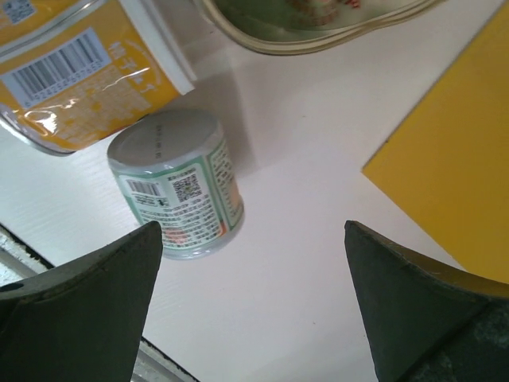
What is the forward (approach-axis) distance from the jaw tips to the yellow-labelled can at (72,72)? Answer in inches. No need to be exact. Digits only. 1
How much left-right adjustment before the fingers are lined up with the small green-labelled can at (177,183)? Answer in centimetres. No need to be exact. 4 to the left
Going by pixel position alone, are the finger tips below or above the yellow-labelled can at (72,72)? below
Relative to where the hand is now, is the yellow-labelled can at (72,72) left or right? left
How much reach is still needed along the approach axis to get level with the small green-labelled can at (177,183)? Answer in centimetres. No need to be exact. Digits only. 2
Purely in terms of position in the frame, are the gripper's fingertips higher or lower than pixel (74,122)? lower
